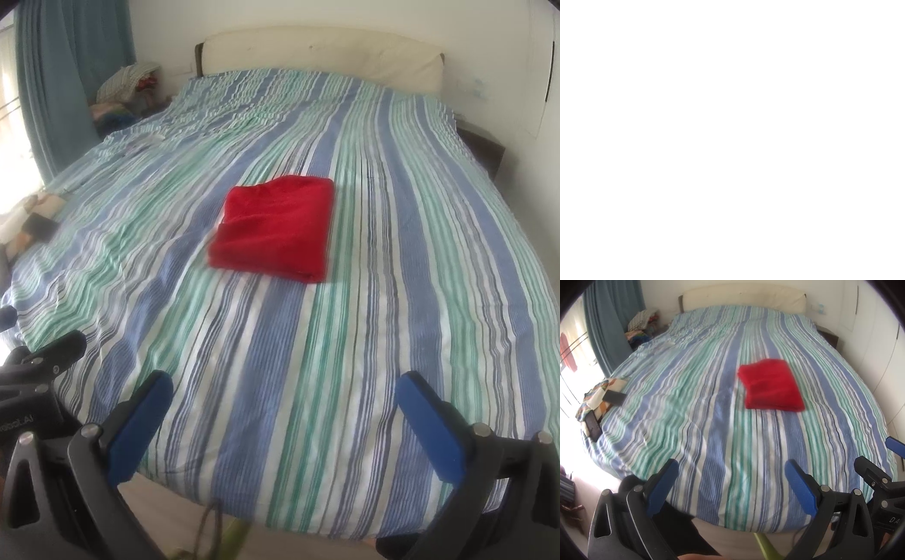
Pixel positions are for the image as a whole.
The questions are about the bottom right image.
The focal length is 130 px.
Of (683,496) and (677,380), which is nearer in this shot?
(683,496)

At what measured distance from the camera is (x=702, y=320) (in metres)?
1.156

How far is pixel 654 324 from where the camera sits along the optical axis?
57.59 inches

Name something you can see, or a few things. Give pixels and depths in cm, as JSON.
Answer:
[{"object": "folded red garment", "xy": [772, 389], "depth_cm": 38.3}]

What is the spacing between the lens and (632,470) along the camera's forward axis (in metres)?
0.275

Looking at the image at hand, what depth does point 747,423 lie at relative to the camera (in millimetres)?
354

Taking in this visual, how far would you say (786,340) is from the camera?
2.364 ft

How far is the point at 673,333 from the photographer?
1085 millimetres

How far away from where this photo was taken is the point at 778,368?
1.502 feet

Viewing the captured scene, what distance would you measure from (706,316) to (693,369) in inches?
46.38

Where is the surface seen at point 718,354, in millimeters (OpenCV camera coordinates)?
(-58, -349, 610)

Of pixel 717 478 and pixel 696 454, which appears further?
pixel 696 454

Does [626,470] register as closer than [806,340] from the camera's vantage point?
Yes

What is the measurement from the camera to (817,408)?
362 mm

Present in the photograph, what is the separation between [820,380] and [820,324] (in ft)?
5.630

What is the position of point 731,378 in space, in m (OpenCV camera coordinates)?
(0.005, -0.164, 0.475)

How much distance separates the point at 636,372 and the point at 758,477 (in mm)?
852

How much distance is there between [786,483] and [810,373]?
459 millimetres
